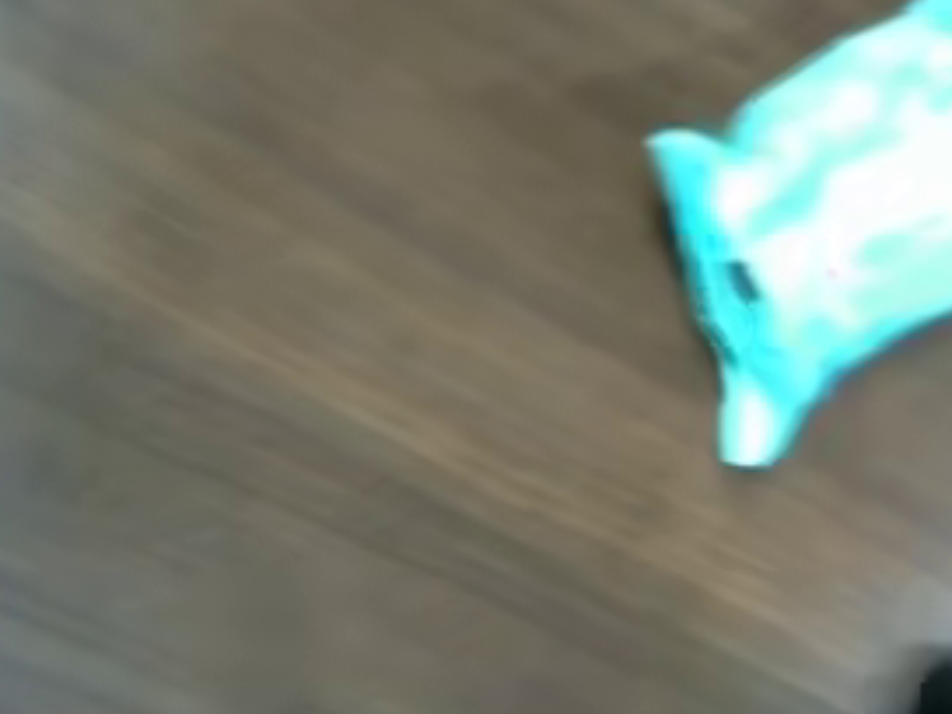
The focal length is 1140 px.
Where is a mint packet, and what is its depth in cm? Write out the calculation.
Position in the image: (880, 197)
Edge pixels: (770, 85), (918, 327)
Apparent size = √((918 - 770)² + (327 - 85)²) = 284 px
Physical size ≈ 6.9 cm
Depth = focal length · physical size / apparent size = 1140 · 6.9 / 284 = 27.7 cm
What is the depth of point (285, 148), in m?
0.268
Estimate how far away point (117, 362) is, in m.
0.256
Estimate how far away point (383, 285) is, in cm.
27.1
